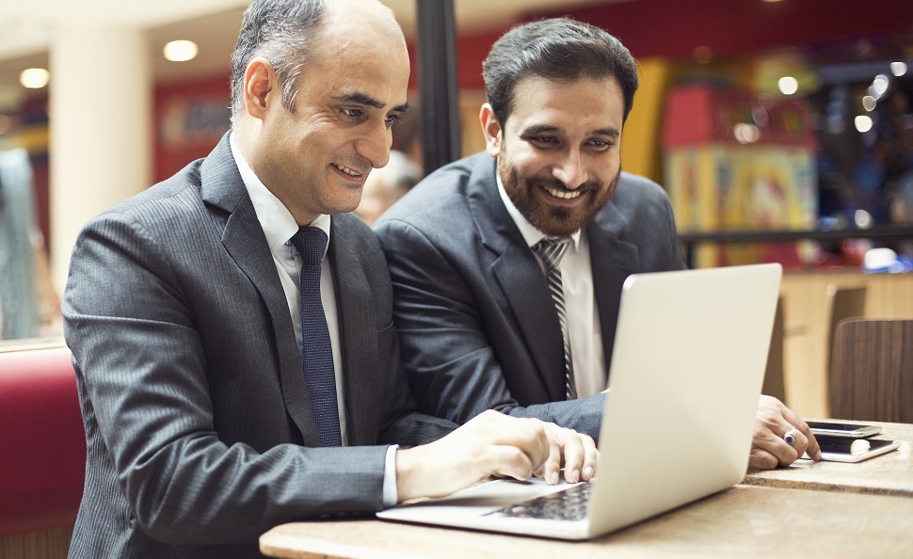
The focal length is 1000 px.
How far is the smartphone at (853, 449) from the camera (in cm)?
147.9
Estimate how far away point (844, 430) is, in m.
1.628
